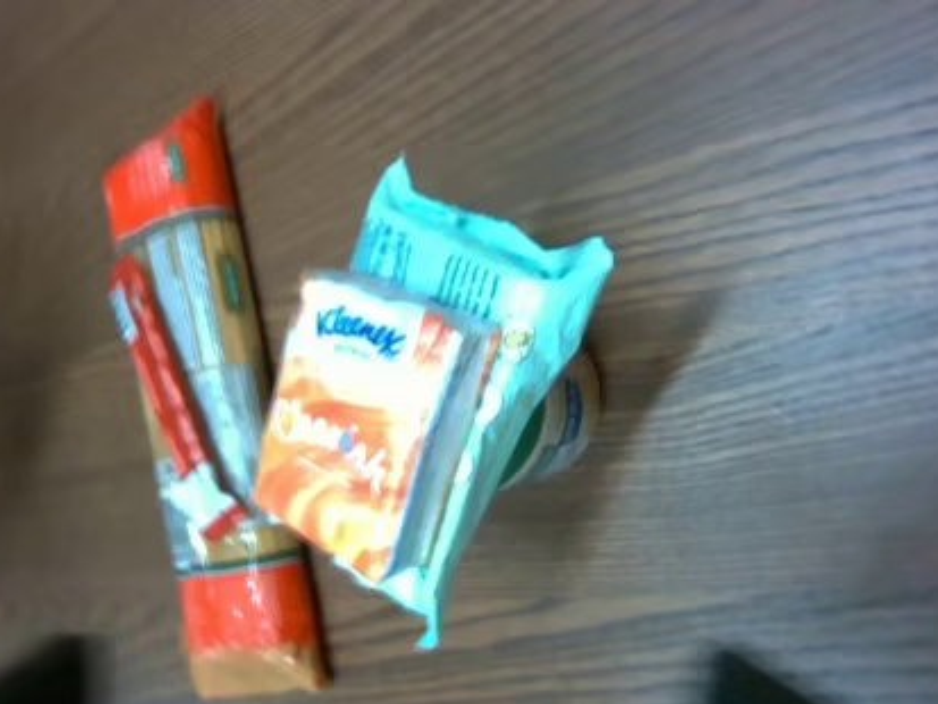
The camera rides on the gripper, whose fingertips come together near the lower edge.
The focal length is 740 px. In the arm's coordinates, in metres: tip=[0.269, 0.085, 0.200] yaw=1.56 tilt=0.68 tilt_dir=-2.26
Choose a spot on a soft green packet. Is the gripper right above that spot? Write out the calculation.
Soft green packet: pixel (444, 250)
Where the gripper would land: (704, 491)
Offset right in the picture ~ -0.048 m
Offset up in the picture ~ 0.075 m
Picture right, in the arm's axes = (cos(yaw), sin(yaw)) = (cos(1.56), sin(1.56)) = (0.011, 1.000)
Picture up, in the arm's axes = (-sin(yaw), cos(yaw)) = (-1.000, 0.011)
Move = offset right * picture right + offset up * picture up = -0.048 * (0.011, 1.000) + 0.075 * (-1.000, 0.011) = (-0.076, -0.047) m
Target = tip + move = (0.269, 0.085) + (-0.076, -0.047) = (0.193, 0.038) m
Length of the move = sqrt((-0.076)**2 + (-0.047)**2) = 0.089 m
Lined up (within 0.02 m)? 0.089 >= 0.02, so no
